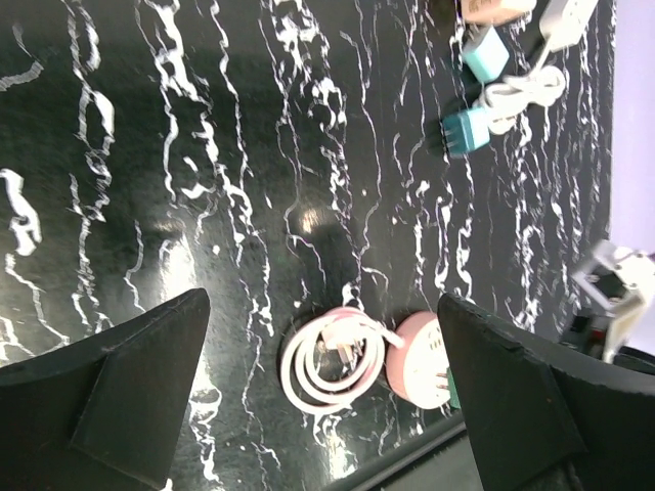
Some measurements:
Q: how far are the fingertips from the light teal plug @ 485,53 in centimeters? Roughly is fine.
41 cm

